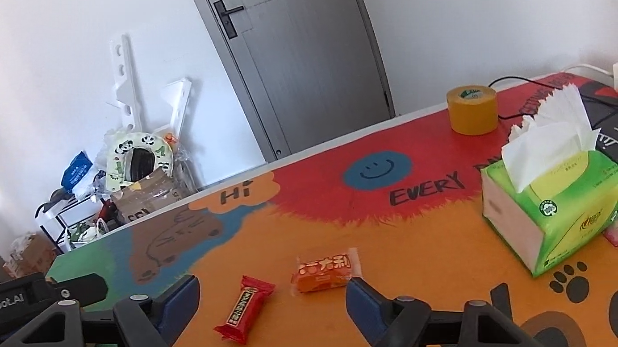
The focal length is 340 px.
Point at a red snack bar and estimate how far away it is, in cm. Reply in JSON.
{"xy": [246, 308], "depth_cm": 29.0}
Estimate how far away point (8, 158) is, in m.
1.863
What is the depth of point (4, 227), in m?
2.175
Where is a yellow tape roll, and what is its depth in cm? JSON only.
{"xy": [471, 110], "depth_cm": 38.2}
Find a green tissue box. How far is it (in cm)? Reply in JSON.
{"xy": [550, 216], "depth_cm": 17.8}
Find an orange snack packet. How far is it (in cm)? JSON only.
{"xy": [325, 275], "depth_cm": 28.6}
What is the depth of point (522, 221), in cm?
20.5
